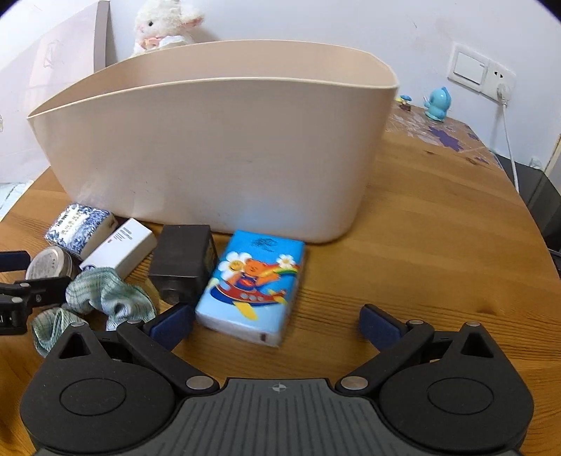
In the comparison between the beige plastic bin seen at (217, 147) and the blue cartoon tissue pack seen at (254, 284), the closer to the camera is the beige plastic bin.
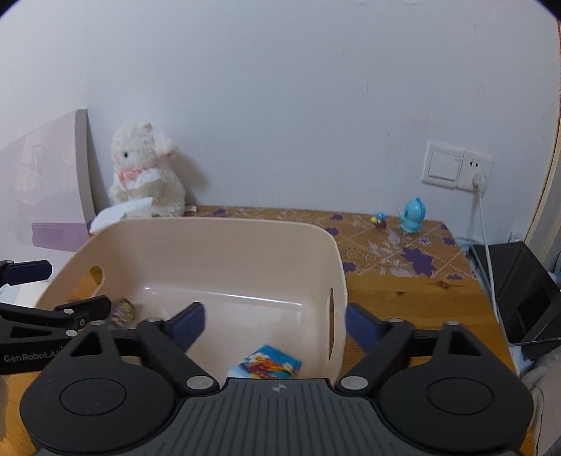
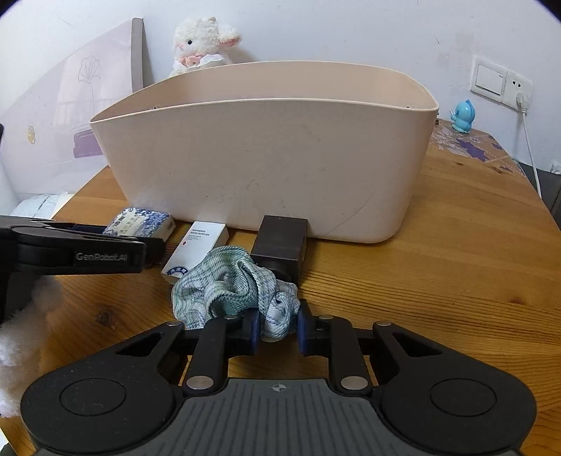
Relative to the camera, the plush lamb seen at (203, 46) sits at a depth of 38.5 centimetres.
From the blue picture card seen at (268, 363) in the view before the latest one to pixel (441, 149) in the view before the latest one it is 49.1 centimetres.
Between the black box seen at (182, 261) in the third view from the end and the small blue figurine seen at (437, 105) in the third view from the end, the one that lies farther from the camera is the small blue figurine.
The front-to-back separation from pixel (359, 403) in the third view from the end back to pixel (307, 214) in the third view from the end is 10.6 centimetres.
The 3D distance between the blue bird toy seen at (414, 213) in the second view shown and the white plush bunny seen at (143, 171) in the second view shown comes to 51.7 centimetres.
